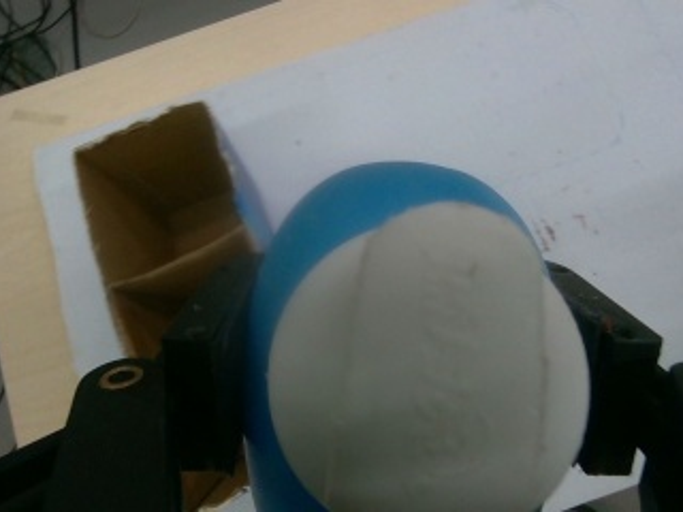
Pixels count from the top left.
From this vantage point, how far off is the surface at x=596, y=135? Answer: 466 mm, roughly.
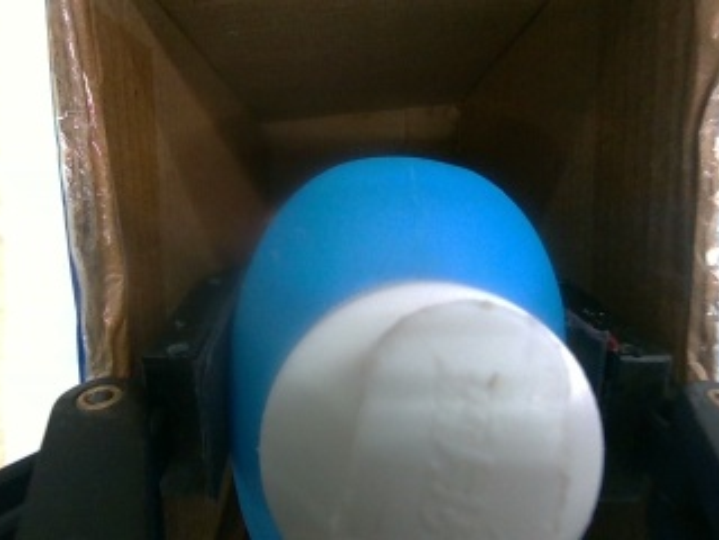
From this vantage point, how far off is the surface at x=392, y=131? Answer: 232 mm, roughly.
